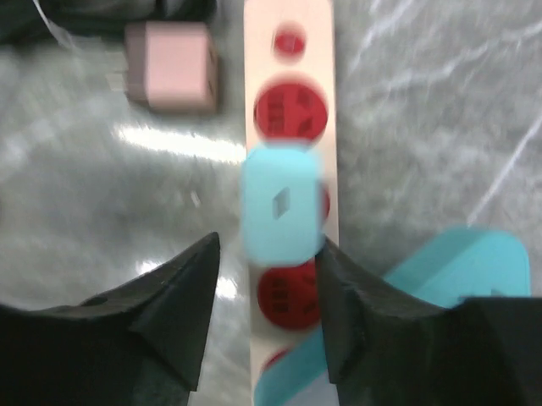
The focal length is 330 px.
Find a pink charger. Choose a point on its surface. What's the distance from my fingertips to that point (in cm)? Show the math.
Where the fingertips would meet: pixel (265, 242), depth ≈ 14.9 cm
Pink charger: pixel (172, 75), depth ≈ 17.6 cm
Ahead = object depth - fingertip depth = 17.6 - 14.9 = 2.7 cm
Right of the fingertips ≈ -5.1 cm
Down from the fingertips ≈ -8.5 cm
Straight-line distance = √(ahead² + right² + down²) = √(2.7² + (-5.1)² + (-8.5)²) = 10.3 cm
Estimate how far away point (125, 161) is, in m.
0.21
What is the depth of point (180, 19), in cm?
18.3
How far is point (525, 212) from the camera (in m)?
0.19
